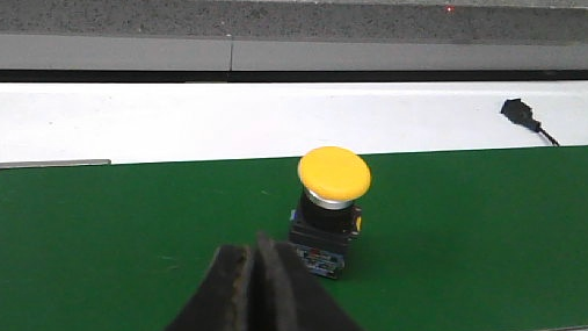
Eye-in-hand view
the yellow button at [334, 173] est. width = 38 millimetres
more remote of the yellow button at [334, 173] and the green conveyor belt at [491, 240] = the green conveyor belt
